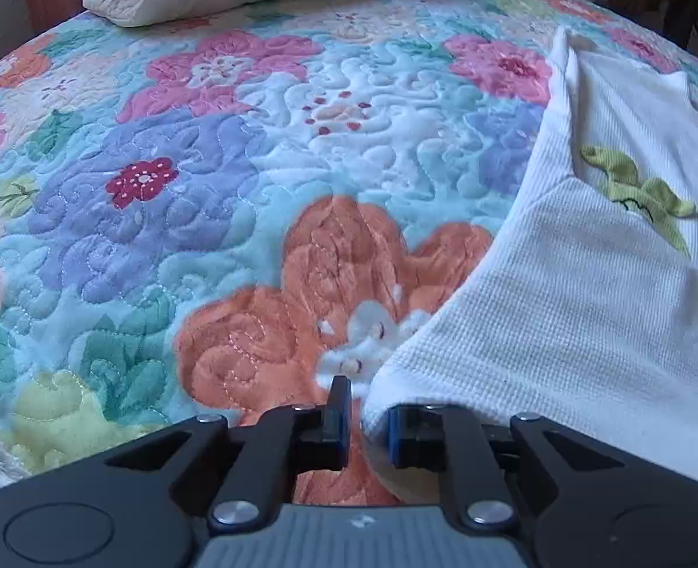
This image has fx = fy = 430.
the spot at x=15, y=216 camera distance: 230 millimetres.
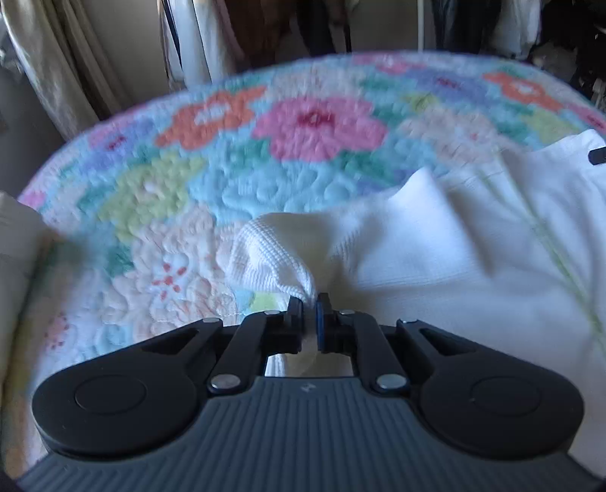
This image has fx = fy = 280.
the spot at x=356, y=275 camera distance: 177 millimetres.
